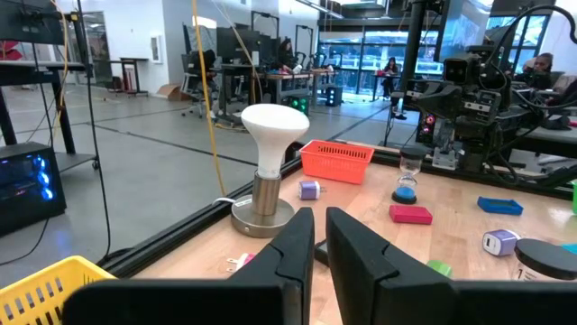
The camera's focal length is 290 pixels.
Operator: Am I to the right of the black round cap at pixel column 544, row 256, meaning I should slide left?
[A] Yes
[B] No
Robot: B
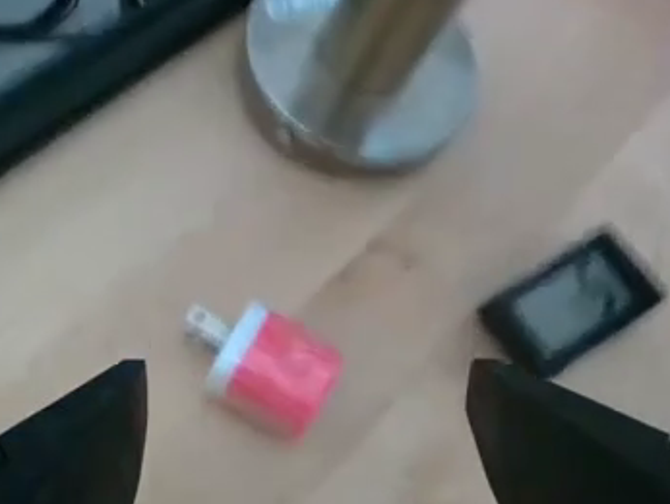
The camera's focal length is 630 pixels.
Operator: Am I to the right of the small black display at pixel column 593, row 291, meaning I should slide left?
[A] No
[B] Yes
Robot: A
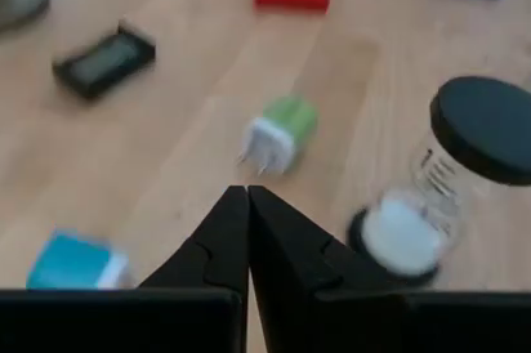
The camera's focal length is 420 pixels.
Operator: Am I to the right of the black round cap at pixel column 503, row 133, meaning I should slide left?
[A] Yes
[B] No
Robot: B
